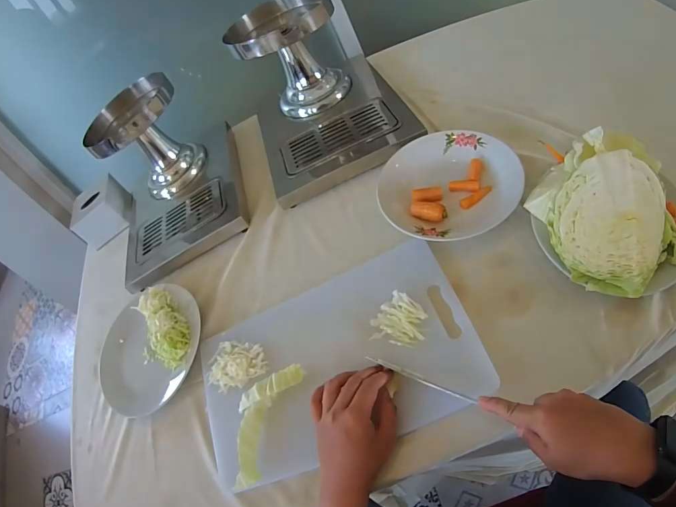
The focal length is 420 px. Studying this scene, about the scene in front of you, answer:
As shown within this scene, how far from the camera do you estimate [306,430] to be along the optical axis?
44.6 cm

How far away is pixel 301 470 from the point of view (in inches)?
16.92

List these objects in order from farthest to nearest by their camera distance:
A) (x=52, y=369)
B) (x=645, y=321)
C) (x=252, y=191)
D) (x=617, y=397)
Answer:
1. (x=52, y=369)
2. (x=252, y=191)
3. (x=617, y=397)
4. (x=645, y=321)

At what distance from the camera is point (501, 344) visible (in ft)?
1.424

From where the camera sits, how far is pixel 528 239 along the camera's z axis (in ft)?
1.562

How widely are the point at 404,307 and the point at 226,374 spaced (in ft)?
0.794

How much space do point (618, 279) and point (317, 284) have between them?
0.387 meters

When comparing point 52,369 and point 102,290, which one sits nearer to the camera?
point 102,290

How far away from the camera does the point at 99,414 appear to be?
582 mm

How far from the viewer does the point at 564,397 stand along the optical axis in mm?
291

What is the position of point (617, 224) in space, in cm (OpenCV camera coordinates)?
(28.7, -3.5, 35.7)

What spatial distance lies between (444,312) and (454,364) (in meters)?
0.066

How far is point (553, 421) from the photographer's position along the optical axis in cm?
27.6

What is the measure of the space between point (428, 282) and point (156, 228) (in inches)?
20.25

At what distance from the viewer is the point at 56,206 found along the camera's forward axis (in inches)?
36.30

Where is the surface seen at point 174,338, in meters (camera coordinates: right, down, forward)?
(-0.239, 0.121, 0.562)

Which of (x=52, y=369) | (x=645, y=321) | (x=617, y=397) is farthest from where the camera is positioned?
(x=52, y=369)

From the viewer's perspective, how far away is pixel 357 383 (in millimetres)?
412

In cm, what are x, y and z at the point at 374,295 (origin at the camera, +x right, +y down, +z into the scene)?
(4.6, 5.3, 51.5)

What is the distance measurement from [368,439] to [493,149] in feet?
1.394

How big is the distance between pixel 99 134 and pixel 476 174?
707 mm

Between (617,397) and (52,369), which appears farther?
(52,369)
